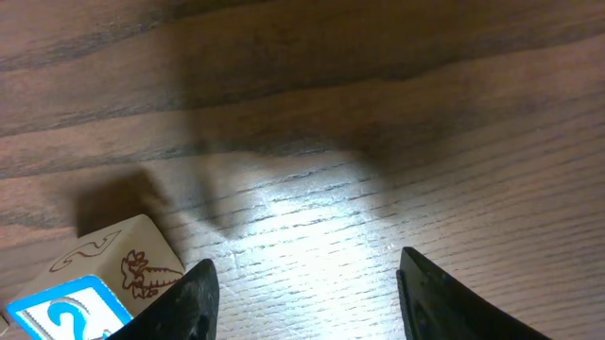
what is distance of pixel (x=326, y=148) to the camera
Round it.
=> 10 centimeters
From the viewpoint of this shot, is pixel (x=570, y=317) under 7 centimeters away? (yes/no)
=> No
farther from camera: pixel (x=325, y=317) or pixel (x=200, y=76)?
=> Pixel (x=325, y=317)
Distance of pixel (x=138, y=154) from the lens? Round it.
=> 10 centimeters
Report the depth value at pixel (x=424, y=167). Round it.
=> 10 centimeters
